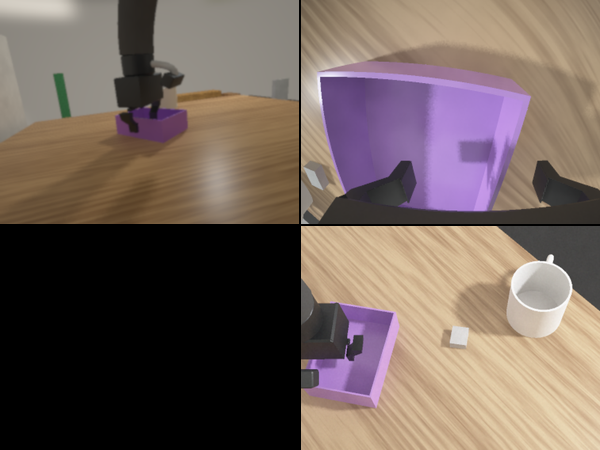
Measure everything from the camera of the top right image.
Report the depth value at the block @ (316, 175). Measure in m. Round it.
0.16 m
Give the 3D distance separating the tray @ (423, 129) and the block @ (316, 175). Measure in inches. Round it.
6 in
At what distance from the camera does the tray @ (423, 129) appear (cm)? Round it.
13 cm
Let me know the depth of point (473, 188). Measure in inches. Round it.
5 in
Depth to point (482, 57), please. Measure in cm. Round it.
11 cm
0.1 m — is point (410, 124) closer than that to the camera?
nope
